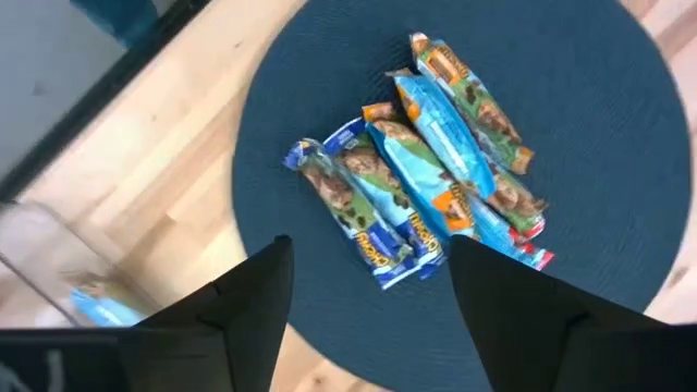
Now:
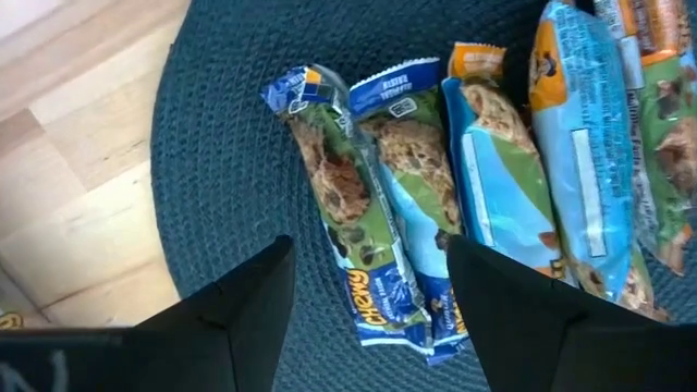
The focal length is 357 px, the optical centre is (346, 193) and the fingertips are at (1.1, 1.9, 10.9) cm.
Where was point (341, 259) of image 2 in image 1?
[349, 231]
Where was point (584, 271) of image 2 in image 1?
[464, 183]
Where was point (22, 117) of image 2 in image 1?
[164, 219]
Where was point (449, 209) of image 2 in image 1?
[393, 182]
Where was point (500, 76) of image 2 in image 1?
[391, 114]
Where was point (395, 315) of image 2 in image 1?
[392, 253]
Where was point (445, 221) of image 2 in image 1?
[394, 189]
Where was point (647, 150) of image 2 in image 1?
[474, 120]
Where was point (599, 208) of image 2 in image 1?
[456, 152]
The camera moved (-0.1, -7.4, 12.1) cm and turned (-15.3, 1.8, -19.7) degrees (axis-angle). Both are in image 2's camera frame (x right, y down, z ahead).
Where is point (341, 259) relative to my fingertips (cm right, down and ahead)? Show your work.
In image 1: (349, 231)
Lens distortion: small
Without the rotation = (349, 231) rotated by (15.3, -1.8, 19.7) degrees = (341, 134)
Disparity in y = 134 − 259 = -125 px
Pixels from centre = 134 − 193 = -59 px
Depth = (focal length × move down − pixels from centre × move ahead) ÷ disparity = (357 × (-7.4) − (-59) × 12.1) ÷ (-125) = (-2641.8 − (-713.9)) ÷ (-125) = -1927.9 ÷ (-125) = 15.4 cm
Right of the camera = (x − centre x) × depth ÷ focal length = (341 − 346) × 15.4 ÷ 357 = -0.2 cm
Down from the camera = (y − centre y) × depth ÷ focal length = (259 − 193) × 15.4 ÷ 357 = 2.8 cm
Offset = (right, down, depth) − fingertips = (-0.2, 2.8, 15.4) − (1.1, 1.9, 10.9) = (-1.3, 0.9, 4.5) cm
Between the fingers? no
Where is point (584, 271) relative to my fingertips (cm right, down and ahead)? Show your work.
In image 1: (464, 183)
Lens distortion: small
Without the rotation = (464, 183) rotated by (15.3, -1.8, 19.7) degrees = (468, 127)
Disparity in y = 127 − 271 = -144 px
Pixels from centre = 127 − 193 = -66 px
Depth = (focal length × move down − pixels from centre × move ahead) ÷ disparity = (357 × (-7.4) − (-66) × 12.1) ÷ (-144) = (-2641.8 − (-798.6)) ÷ (-144) = -1843.2 ÷ (-144) = 12.8 cm
Right of the camera ≈ 8.7 cm
Down from the camera ≈ 2.9 cm
Offset = (right, down, depth) − fingertips = (8.7, 2.9, 12.8) − (1.1, 1.9, 10.9) = (7.6, 1.0, 1.9) cm
Between the fingers? no
